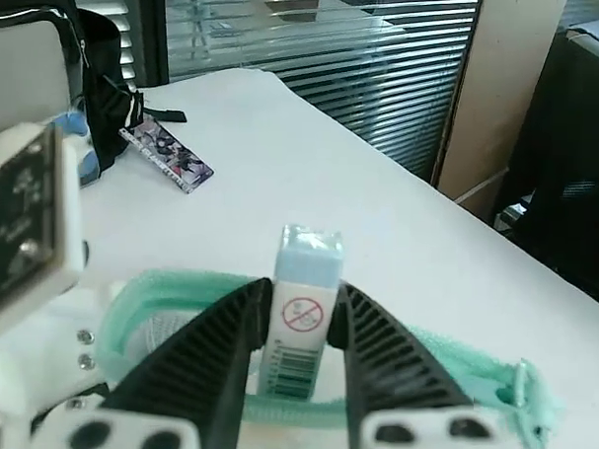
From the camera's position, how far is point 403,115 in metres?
1.118

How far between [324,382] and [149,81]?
1.735ft

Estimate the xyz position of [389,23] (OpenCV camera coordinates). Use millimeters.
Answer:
(187, -418, 921)

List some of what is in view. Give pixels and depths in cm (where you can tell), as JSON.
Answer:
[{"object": "soft mint-green fabric pouch", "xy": [173, 285]}, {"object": "small white-and-pale-blue eraser block", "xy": [309, 256], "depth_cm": 12.1}]

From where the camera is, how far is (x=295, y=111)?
67.1 centimetres

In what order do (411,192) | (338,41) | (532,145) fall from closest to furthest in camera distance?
(411,192), (338,41), (532,145)

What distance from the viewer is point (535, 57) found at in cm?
110.9

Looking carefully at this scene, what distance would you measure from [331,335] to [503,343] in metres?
0.326

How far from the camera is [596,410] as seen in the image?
0.358 meters

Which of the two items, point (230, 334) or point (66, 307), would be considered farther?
point (66, 307)

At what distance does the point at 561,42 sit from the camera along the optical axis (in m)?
1.119

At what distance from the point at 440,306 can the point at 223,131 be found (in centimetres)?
35.9

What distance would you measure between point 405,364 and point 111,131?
0.457 metres

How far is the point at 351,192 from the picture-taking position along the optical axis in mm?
535

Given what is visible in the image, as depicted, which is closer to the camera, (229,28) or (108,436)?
(108,436)

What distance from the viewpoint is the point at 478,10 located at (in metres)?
0.881

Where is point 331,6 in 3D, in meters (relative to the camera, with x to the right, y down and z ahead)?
(0.058, -0.400, 0.815)

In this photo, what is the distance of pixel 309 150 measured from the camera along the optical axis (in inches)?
23.40
